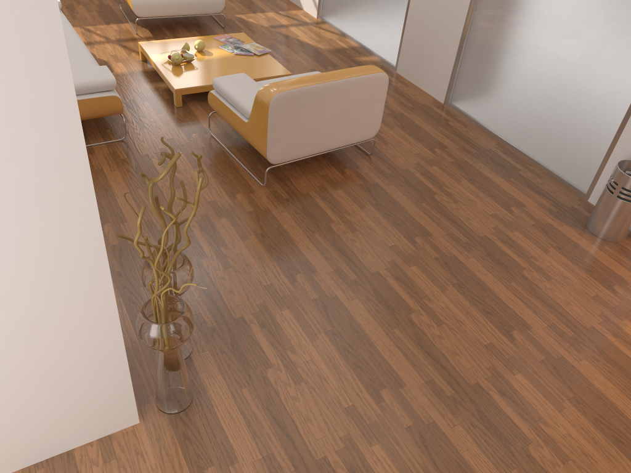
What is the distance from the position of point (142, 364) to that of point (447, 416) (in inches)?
52.3

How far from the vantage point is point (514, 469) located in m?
2.16

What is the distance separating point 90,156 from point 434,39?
2.94 m

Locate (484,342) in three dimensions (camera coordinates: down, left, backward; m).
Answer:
(0.52, -0.82, -2.66)

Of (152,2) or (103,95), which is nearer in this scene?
(103,95)

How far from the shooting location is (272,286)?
282 cm

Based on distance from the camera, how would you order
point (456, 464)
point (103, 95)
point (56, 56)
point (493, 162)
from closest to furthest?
point (56, 56)
point (456, 464)
point (103, 95)
point (493, 162)

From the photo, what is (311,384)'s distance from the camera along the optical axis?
2.38m

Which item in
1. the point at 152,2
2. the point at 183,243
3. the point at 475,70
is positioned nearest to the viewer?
the point at 183,243

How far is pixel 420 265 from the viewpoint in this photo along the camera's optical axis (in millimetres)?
3061

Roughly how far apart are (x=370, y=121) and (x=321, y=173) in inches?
18.8

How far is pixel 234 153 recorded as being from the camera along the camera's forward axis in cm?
379

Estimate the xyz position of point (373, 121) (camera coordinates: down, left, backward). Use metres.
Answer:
(-0.78, -0.39, -3.69)

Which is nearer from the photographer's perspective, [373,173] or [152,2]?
[373,173]

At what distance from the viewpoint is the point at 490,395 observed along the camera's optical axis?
95.4 inches

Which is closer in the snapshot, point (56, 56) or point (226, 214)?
point (56, 56)

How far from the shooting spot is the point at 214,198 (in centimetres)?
337

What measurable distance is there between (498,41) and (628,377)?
262 centimetres

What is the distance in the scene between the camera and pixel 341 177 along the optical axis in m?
3.68

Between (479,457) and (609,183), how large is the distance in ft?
6.82

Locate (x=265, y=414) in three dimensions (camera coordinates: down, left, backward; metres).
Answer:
(0.73, 0.20, -2.24)

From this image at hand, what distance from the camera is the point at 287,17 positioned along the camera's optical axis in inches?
242

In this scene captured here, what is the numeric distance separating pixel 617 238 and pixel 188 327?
2.75m
